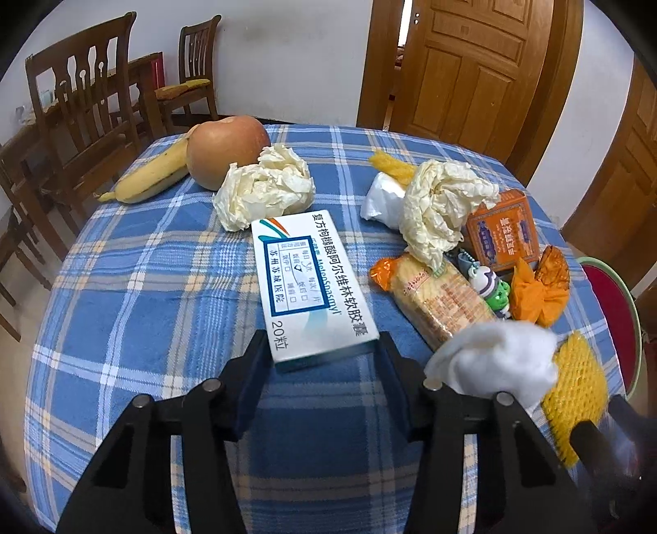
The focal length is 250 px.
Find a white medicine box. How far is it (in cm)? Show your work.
Position in the image: (312, 284)
Endpoints: (260, 294), (355, 275)
Size in the image = √((355 − 260)² + (294 − 275)²) = 97 px
Physical size ≈ 4.8 cm
Depth = focal length × physical size / size in the image = 250 × 4.8 / 97 = 12.4 cm
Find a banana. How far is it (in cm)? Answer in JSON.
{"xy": [152, 173], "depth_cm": 17.6}
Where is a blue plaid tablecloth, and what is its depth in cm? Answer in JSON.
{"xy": [144, 288], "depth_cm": 13.6}
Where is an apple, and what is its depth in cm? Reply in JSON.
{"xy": [226, 148], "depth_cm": 15.9}
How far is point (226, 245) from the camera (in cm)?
16.0
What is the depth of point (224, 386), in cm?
7.1
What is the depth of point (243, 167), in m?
0.154
